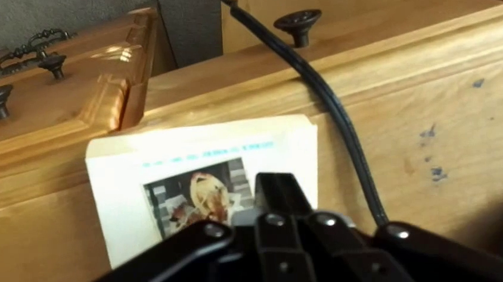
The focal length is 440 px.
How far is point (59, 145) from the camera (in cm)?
24.2
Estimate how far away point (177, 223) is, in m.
0.212
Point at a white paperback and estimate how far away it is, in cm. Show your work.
Pixel: (173, 175)
Endpoints: (96, 205), (317, 151)
Span in pixels = √((317 − 96)² + (205 − 151)²) = 228 px
Actual span ≈ 10.6 cm
Depth = focal length × actual span ÷ span in pixels = 440 × 10.6 ÷ 228 = 20.5 cm
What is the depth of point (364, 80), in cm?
21.4
